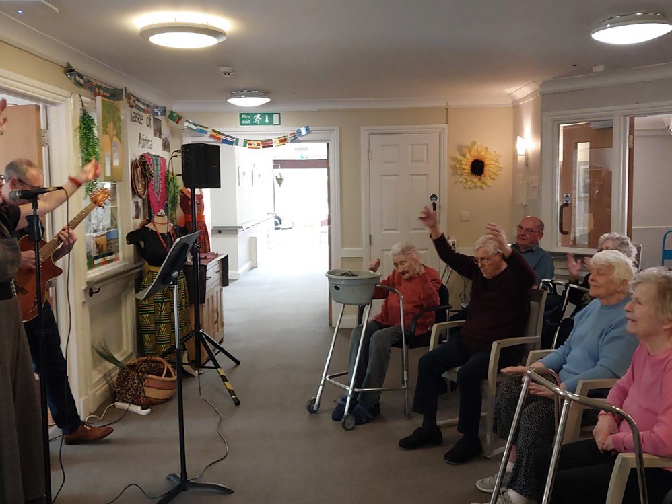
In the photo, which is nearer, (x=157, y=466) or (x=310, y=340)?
(x=157, y=466)

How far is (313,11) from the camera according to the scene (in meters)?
2.91

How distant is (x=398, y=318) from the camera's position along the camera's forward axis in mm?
4058

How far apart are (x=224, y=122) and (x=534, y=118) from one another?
311 centimetres

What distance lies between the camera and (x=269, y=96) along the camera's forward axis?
5669mm

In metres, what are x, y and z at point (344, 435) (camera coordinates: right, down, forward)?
(0.05, 1.10, 3.61)

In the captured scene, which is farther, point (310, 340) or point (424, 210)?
point (310, 340)

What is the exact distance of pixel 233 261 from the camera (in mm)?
9578

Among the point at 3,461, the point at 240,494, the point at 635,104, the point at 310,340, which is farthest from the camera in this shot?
the point at 310,340

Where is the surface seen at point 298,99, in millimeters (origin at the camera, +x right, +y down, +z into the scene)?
(-377, -1539, 6013)

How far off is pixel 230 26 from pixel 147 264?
2.23 meters

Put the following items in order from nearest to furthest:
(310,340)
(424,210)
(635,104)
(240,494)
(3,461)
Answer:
(3,461)
(240,494)
(424,210)
(635,104)
(310,340)

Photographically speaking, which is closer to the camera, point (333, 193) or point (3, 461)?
point (3, 461)

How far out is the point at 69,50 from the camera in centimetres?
367

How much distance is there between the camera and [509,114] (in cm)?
607

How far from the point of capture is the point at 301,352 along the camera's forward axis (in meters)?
5.38

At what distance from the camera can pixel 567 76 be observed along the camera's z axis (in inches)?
192

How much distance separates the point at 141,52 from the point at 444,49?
194cm

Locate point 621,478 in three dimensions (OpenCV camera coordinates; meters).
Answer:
(0.91, 0.73, 1.91)

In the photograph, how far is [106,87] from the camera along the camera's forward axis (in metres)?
4.27

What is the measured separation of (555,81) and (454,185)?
1524 millimetres

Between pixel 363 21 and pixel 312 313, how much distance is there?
4367 mm

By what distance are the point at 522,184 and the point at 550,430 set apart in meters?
3.70
